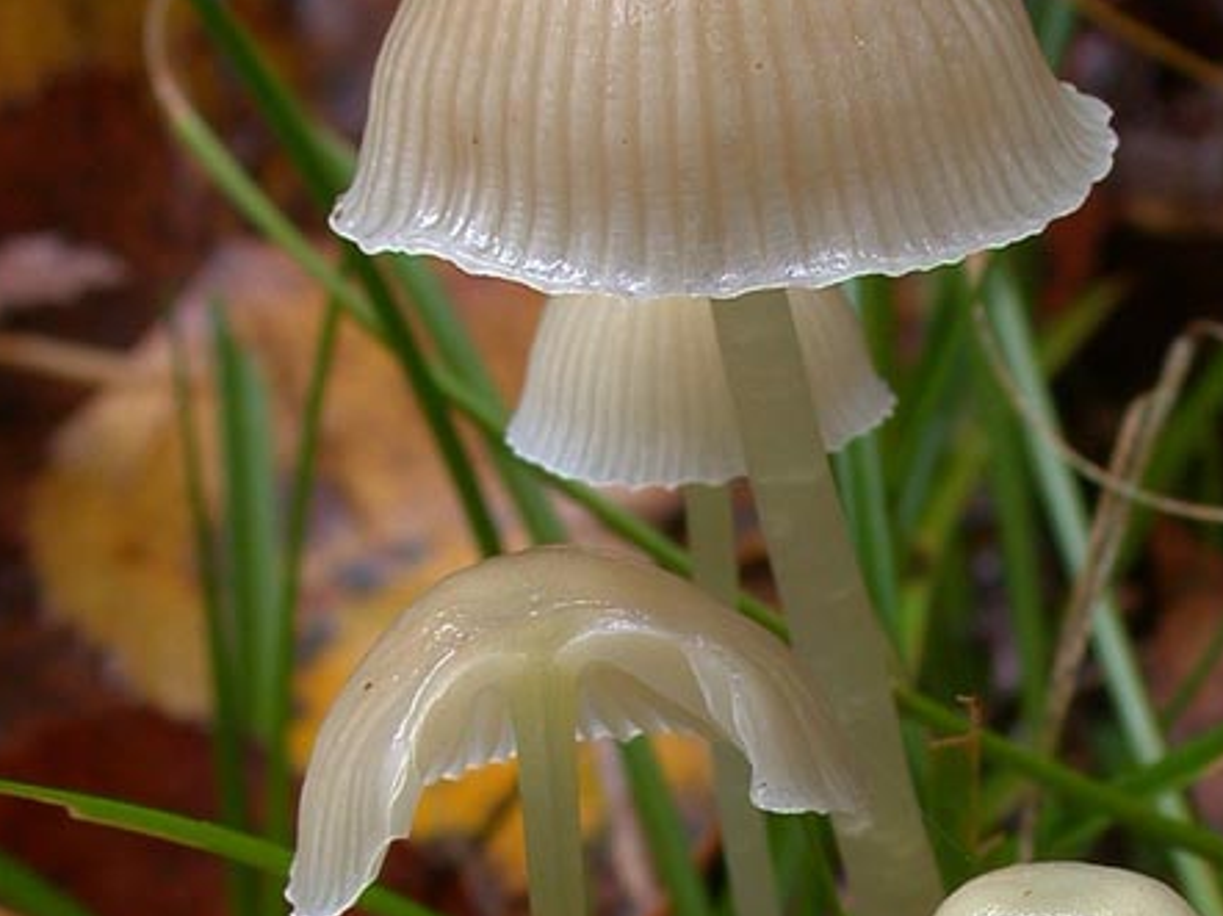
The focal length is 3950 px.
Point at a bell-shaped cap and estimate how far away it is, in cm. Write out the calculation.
Location: (706, 45)
Edges: (397, 23), (1105, 112)
Apparent span = sqrt((1105 - 397)^2 + (112 - 23)^2) = 714 px
Real span: about 2.3 cm
Distance from the camera = focal length * real span / apparent span = 3950 * 2.3 / 714 = 12.7 cm
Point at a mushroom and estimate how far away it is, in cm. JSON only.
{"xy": [543, 701], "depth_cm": 13.3}
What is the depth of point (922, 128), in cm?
12.9
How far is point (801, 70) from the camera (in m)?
0.127
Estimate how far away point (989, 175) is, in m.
0.132
